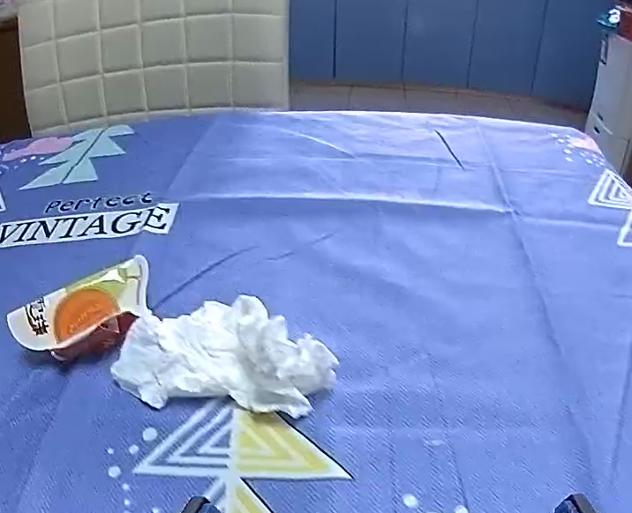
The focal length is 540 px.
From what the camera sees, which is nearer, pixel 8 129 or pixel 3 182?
pixel 3 182

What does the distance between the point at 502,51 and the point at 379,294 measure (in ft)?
9.49

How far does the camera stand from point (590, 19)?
2.55 m

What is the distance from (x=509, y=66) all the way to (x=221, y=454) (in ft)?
9.98

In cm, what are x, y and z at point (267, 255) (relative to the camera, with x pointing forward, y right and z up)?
(34.8, -3.1, 0.1)

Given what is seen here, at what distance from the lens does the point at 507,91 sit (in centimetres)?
290.5

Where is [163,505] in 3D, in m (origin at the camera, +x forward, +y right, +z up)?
(0.207, -0.067, -0.101)

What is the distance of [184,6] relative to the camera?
0.66 meters

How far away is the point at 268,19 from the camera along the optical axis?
0.66 m

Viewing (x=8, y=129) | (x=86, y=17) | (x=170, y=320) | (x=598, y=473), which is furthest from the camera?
(x=8, y=129)

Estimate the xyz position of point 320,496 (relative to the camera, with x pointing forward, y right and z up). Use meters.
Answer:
(0.209, 0.001, -0.098)

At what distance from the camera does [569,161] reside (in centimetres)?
46.5

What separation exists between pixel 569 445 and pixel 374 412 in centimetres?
9.4

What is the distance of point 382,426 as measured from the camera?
0.777ft

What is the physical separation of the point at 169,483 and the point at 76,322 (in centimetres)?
10.8

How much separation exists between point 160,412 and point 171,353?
0.03 meters

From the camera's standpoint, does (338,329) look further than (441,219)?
No

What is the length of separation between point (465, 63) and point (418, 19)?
0.36 m

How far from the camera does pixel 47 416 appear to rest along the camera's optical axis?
24.8 centimetres

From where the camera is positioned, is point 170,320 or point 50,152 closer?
point 170,320

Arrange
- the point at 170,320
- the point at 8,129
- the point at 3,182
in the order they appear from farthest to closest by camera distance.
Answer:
the point at 8,129, the point at 3,182, the point at 170,320

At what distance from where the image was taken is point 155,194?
423 mm

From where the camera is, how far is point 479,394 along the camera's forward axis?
24.8cm
